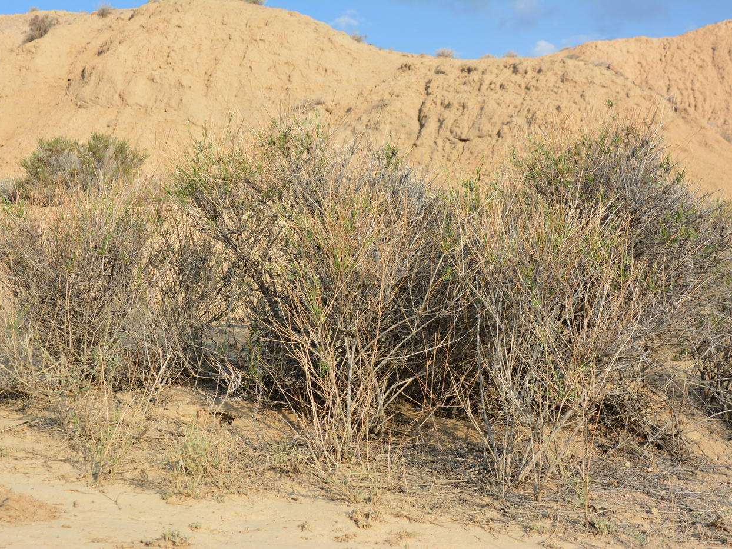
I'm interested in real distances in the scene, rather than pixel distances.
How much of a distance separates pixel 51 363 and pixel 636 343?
498cm

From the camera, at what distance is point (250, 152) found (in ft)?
18.6

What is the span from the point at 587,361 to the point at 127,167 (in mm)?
12375

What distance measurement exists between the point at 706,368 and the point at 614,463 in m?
2.11

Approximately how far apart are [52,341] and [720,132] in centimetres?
3201

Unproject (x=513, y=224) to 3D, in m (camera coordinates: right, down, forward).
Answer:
(1.10, -0.37, 4.78)

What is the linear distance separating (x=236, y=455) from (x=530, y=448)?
6.98ft

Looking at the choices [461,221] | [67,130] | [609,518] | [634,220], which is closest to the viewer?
[609,518]

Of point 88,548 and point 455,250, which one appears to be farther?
point 455,250

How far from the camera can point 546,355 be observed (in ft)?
14.4

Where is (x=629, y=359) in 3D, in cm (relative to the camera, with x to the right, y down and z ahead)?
(200, 65, 485)

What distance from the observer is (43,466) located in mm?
4603

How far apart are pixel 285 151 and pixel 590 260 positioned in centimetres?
270

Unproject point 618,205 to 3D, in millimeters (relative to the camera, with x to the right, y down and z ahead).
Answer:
(2259, -621, 5714)

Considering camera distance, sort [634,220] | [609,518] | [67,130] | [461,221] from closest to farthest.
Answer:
1. [609,518]
2. [461,221]
3. [634,220]
4. [67,130]

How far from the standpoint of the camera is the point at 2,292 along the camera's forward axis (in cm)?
595

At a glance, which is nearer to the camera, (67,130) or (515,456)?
(515,456)

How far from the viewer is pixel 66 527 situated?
3.67 m

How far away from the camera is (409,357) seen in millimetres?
5529

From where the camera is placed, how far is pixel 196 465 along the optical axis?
4350 mm

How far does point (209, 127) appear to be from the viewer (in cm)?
610

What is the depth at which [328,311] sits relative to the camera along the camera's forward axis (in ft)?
15.3

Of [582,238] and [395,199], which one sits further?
[395,199]
